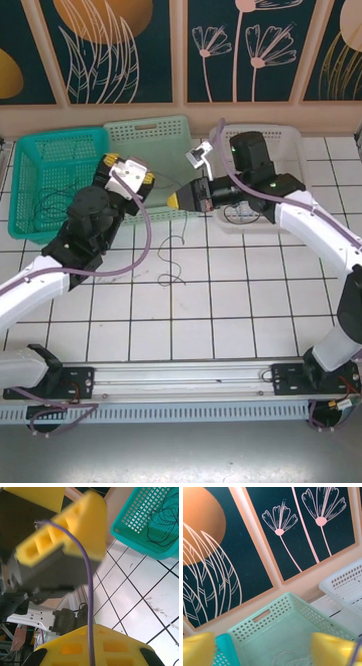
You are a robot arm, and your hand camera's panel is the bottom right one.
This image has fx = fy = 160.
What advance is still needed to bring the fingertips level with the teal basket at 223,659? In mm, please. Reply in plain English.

That'd be 247 millimetres.

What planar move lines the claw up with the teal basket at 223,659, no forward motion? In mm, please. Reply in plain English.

Go 114 millimetres left and 343 millimetres down.

